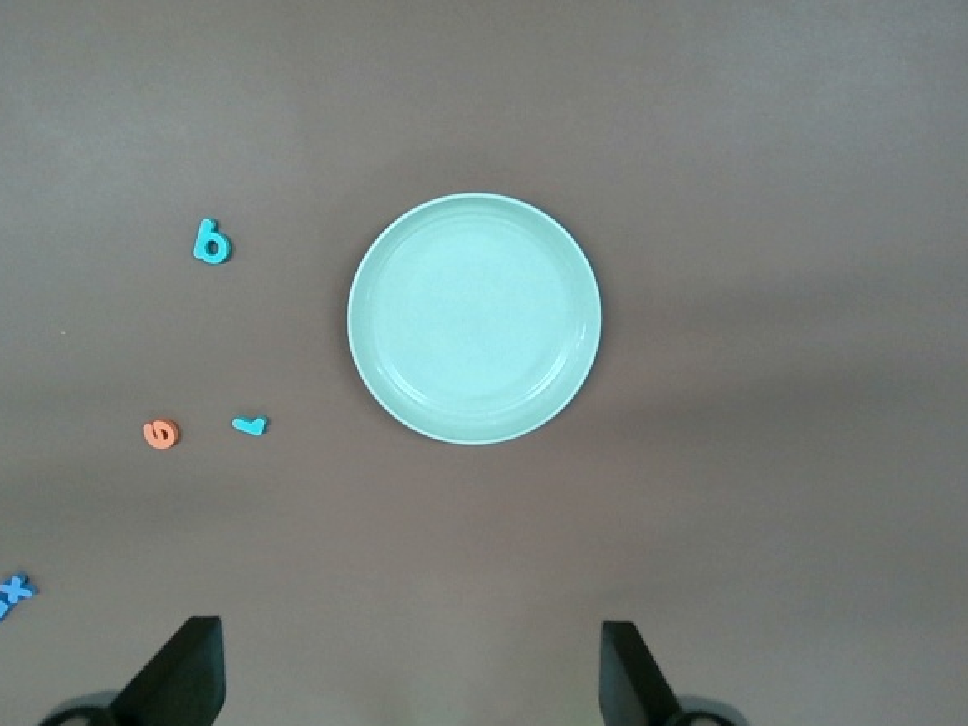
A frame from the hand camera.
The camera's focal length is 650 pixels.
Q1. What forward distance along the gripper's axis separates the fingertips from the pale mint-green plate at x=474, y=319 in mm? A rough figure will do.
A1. 372

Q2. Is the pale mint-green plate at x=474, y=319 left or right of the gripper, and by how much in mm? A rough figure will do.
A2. right 25

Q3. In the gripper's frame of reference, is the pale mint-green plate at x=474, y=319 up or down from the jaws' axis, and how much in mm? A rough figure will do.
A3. up 84

